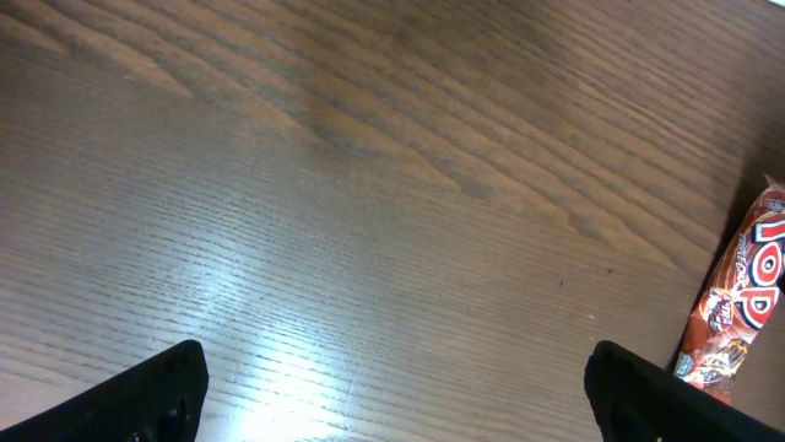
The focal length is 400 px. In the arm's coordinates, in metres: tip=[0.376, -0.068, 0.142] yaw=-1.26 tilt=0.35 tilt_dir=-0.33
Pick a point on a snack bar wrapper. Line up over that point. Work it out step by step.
Snack bar wrapper: pixel (729, 317)
Where the gripper would land: (340, 234)
Offset right in the picture ≈ 0.279 m
Offset up in the picture ≈ -0.067 m
Picture right, in the arm's axes = (cos(yaw), sin(yaw)) = (cos(-1.26), sin(-1.26)) = (0.306, -0.952)
Picture up, in the arm's axes = (-sin(yaw), cos(yaw)) = (0.952, 0.306)
Move = offset right × picture right + offset up × picture up = 0.279 × (0.306, -0.952) + (-0.067) × (0.952, 0.306) = (0.022, -0.286) m
Goal = tip + move = (0.376, -0.068) + (0.022, -0.286) = (0.398, -0.354) m
Length of the move = √(0.022² + (-0.286)²) = 0.287 m
Lined up already (within 0.02 m)? 0.287 ≥ 0.02, so no
